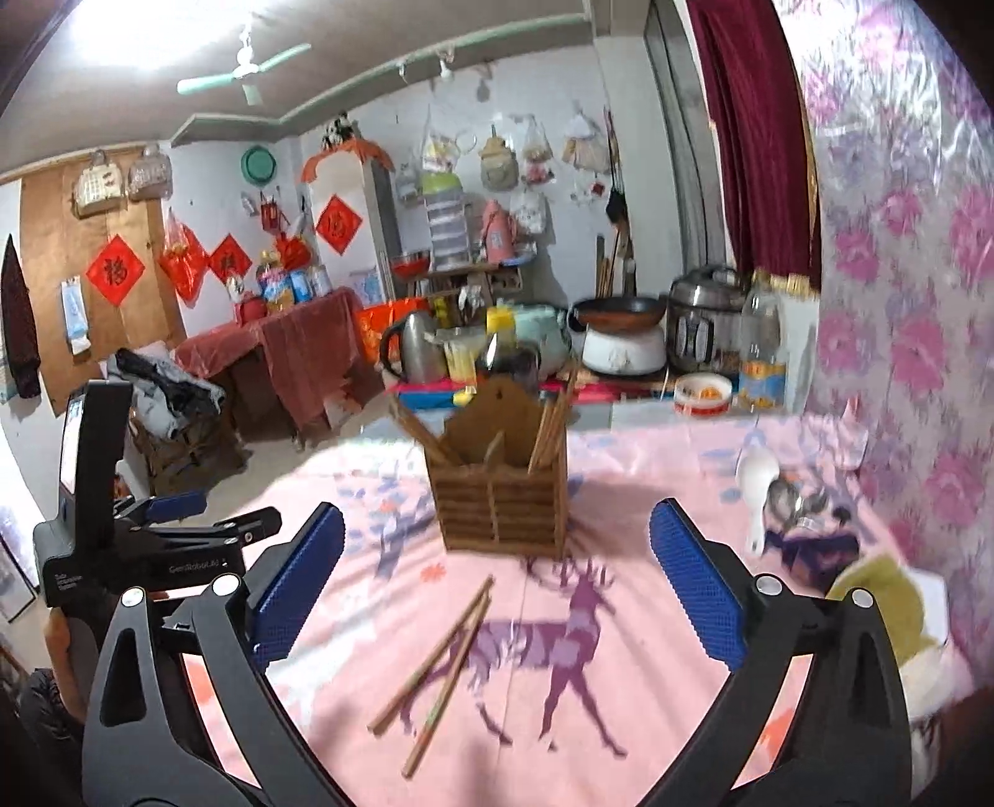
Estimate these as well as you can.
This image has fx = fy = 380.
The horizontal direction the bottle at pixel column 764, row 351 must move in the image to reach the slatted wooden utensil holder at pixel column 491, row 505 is left.
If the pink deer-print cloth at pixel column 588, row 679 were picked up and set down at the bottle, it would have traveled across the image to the right.
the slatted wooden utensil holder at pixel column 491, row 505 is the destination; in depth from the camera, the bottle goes closer
